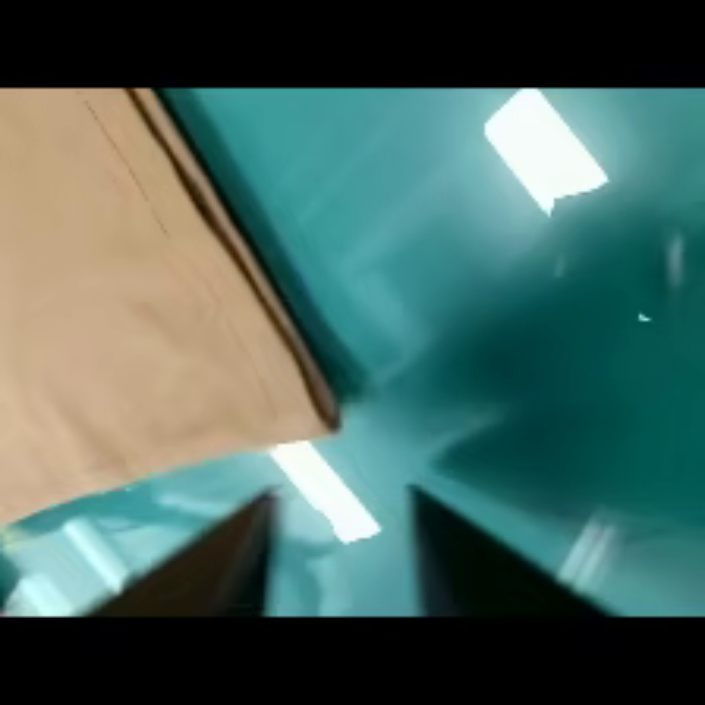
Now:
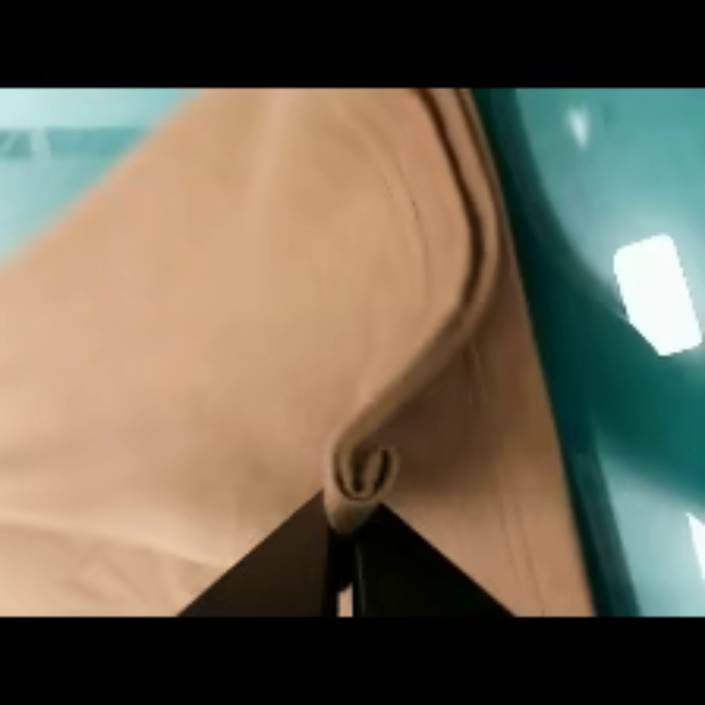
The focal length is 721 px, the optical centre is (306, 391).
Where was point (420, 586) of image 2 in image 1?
on the gripper
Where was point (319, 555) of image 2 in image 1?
on the gripper
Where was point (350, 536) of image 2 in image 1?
on the gripper
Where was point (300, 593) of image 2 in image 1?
on the gripper
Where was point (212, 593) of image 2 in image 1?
on the gripper
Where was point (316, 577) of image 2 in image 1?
on the gripper
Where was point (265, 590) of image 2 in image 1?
on the gripper
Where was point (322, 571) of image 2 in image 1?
on the gripper
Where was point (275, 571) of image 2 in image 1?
on the gripper
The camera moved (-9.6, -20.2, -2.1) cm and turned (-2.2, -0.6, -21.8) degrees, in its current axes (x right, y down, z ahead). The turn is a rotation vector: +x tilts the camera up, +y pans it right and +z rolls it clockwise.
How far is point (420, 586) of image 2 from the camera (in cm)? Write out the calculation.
Same point in image 1: it moves with the camera, so can't triangulate
Depth by eye ≈ 11.4 cm
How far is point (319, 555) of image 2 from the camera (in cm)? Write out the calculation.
Same point in image 1: it moves with the camera, so can't triangulate
Depth by eye ≈ 12.6 cm
